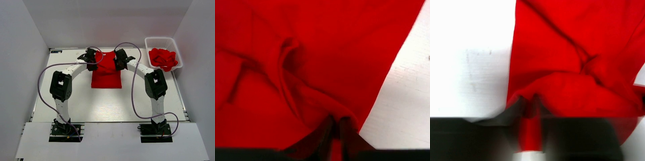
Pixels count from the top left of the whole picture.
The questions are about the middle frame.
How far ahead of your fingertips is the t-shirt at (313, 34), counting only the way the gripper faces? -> 87 millimeters along the approach axis.
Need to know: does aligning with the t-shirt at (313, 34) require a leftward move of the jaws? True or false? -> true
